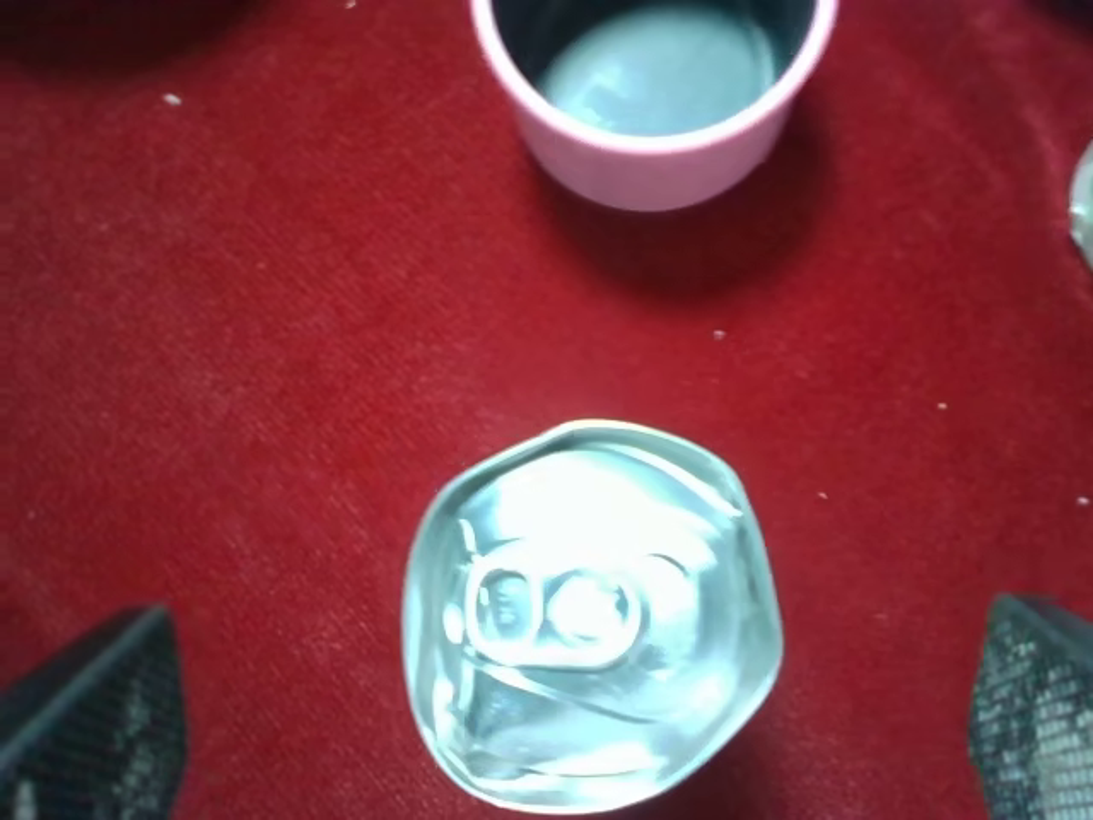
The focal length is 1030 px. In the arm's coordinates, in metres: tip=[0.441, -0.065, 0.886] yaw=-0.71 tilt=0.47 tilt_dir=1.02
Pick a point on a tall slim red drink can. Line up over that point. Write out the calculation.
Tall slim red drink can: at (590, 634)
Going straight down, the gripper lands at: (590, 653)
Error right in the image ≈ 0.000 m
Error up in the image ≈ 0.003 m
Image right, in the arm's axes = (cos(yaw), sin(yaw)) = (cos(-0.71), sin(-0.71)) = (0.758, -0.652)
Image up, in the arm's axes = (-sin(yaw), cos(yaw)) = (0.652, 0.758)
Move = error right × image right + error up × image up = 0.000 × (0.758, -0.652) + 0.003 × (0.652, 0.758) = (0.002, 0.002) m
Target = tip + move = (0.441, -0.065) + (0.002, 0.002) = (0.443, -0.063) m
Length of the move = √(0.002² + 0.002²) = 0.003 m
Already lined up (within 0.02 m)? 0.003 < 0.02, so yes
